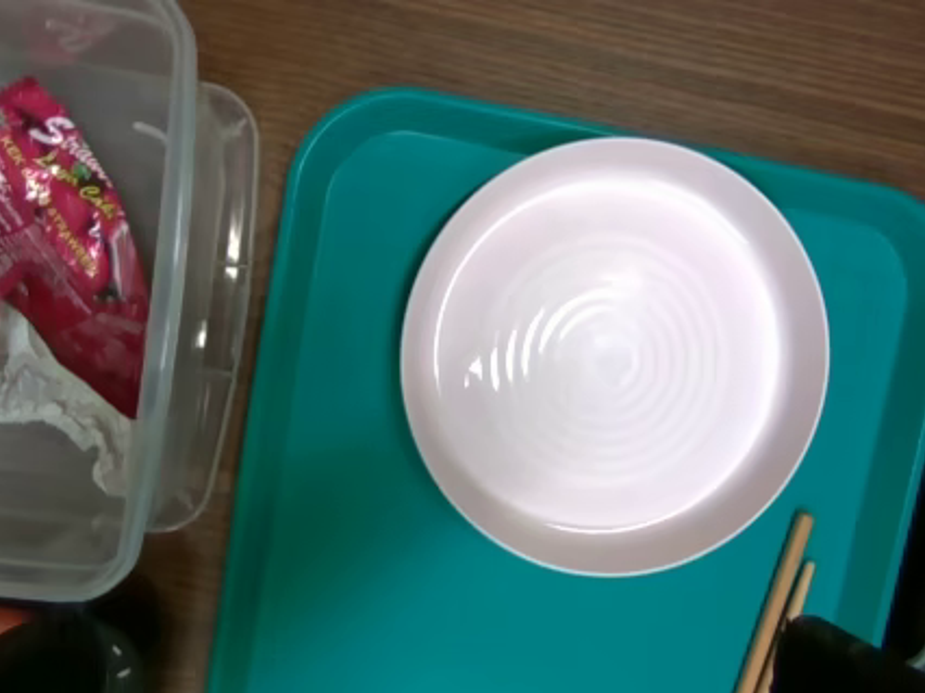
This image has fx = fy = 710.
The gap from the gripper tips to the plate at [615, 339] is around 24cm.
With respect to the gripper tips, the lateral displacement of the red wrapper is 17cm to the left.
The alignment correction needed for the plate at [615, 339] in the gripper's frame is 8cm to the right and 5cm down.
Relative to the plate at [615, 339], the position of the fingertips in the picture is lower.
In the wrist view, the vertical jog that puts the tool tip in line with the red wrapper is 3cm up.
